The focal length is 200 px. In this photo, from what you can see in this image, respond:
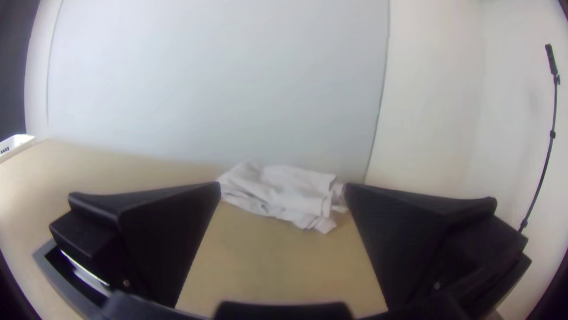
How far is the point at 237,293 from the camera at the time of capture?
0.194m

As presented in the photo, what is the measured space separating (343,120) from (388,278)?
774mm

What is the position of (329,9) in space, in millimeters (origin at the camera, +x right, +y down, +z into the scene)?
(181, -505, 688)

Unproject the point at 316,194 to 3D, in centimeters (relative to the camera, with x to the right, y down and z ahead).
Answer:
(6.3, 11.6, 39.0)

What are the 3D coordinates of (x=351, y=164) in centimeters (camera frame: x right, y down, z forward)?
(29.5, 12.5, 85.4)

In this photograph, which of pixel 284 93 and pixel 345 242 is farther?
pixel 284 93

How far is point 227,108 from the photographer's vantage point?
0.713 m

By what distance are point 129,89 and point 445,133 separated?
116.0cm

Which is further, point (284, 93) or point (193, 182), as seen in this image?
point (284, 93)

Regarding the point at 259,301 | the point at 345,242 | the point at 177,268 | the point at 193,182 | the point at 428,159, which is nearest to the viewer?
the point at 177,268

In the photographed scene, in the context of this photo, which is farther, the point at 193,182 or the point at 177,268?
the point at 193,182

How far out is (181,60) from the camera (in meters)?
0.644

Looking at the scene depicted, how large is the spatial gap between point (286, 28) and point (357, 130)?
501 mm

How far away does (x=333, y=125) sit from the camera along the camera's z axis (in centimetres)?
79.6

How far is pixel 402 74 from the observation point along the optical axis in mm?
700

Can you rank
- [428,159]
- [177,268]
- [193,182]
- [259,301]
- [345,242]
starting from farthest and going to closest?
[428,159]
[193,182]
[345,242]
[259,301]
[177,268]

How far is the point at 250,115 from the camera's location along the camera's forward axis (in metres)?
0.733

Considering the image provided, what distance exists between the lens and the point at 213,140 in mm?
729

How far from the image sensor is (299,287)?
0.218 metres

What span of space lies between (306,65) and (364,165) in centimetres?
50.4

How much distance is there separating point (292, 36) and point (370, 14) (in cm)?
38.3

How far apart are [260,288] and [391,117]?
0.776 metres

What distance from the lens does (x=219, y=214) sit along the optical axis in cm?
35.8
